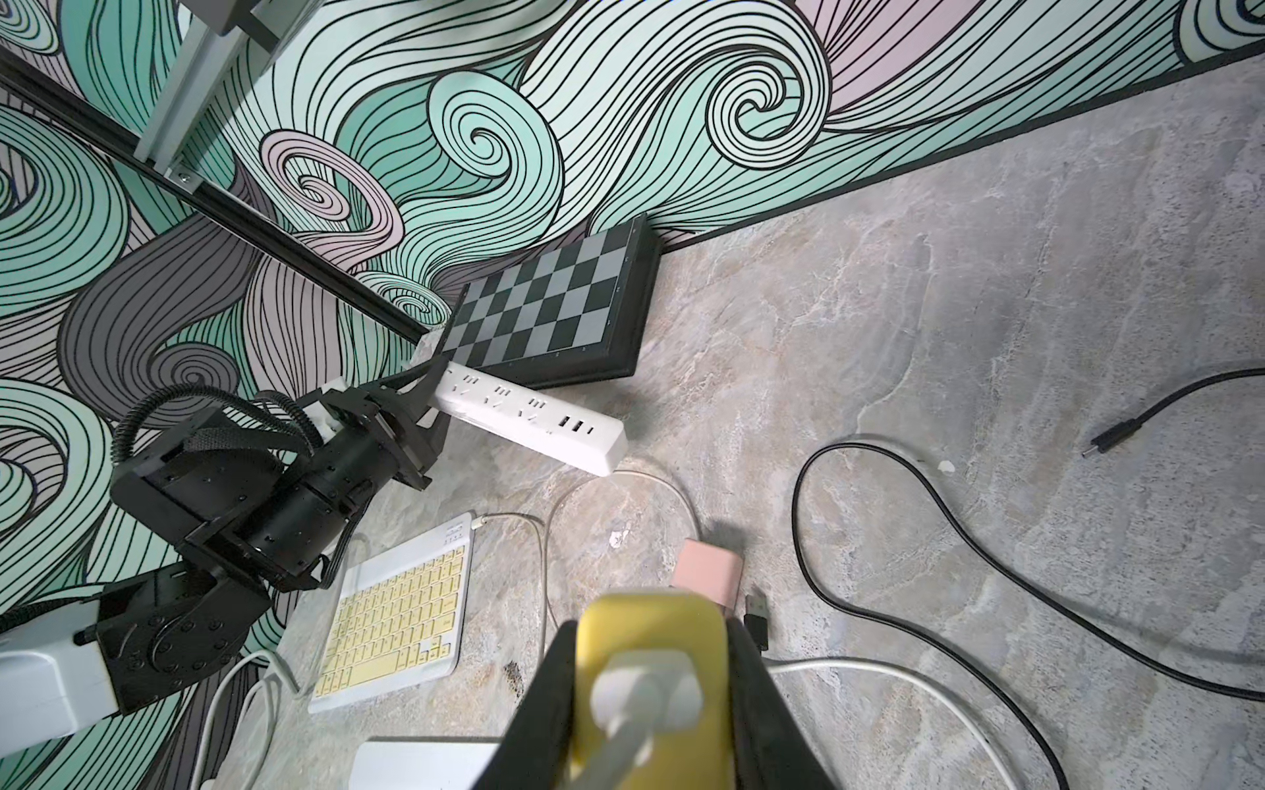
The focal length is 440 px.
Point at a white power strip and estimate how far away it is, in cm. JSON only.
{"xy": [582, 437], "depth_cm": 36.0}
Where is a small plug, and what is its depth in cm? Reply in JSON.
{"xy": [758, 607], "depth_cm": 29.3}
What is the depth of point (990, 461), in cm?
25.9
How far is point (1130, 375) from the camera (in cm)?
24.1
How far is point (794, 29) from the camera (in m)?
0.357
